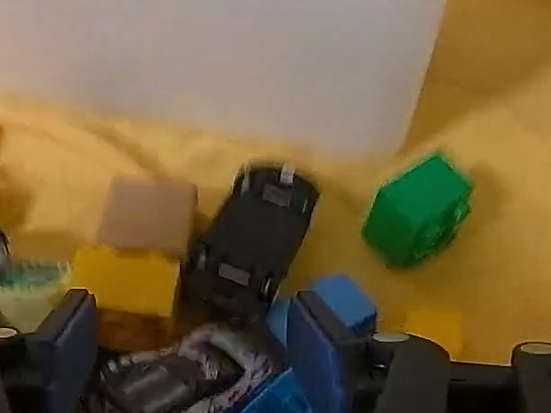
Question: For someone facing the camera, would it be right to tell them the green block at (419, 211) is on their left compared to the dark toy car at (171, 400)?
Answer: Yes.

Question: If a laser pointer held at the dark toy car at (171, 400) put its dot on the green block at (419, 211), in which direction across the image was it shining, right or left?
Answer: Right.

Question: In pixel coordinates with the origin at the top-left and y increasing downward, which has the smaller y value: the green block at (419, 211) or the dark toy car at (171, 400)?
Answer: The green block.

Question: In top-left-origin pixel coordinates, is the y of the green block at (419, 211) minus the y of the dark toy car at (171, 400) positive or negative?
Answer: Negative.

